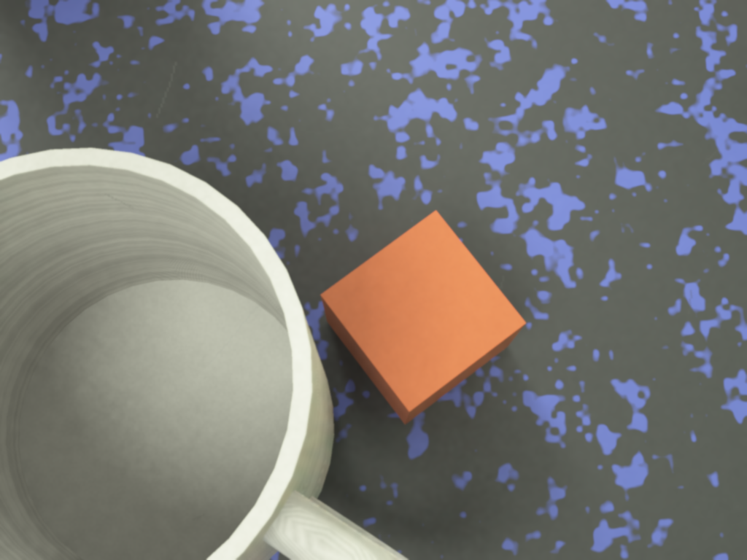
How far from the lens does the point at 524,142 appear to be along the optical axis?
274 millimetres

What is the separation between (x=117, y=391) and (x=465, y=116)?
11.3cm

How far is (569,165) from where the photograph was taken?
27.3 centimetres

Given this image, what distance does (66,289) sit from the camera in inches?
9.48

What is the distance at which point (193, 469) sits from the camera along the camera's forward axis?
252mm

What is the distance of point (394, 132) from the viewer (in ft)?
0.902

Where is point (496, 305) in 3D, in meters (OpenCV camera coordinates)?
(0.027, 0.006, 0.231)

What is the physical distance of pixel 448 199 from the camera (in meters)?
0.271

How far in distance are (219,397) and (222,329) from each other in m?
0.017

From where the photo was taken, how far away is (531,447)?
25.7 cm

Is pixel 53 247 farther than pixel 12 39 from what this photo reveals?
No

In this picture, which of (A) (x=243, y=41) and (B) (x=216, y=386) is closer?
(B) (x=216, y=386)

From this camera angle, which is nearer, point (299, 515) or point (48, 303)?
point (299, 515)

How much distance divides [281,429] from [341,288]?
0.043 m

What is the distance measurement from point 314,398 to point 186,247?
6.4cm

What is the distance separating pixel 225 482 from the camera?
0.251m

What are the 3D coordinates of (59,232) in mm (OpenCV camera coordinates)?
(-63, -9, 209)
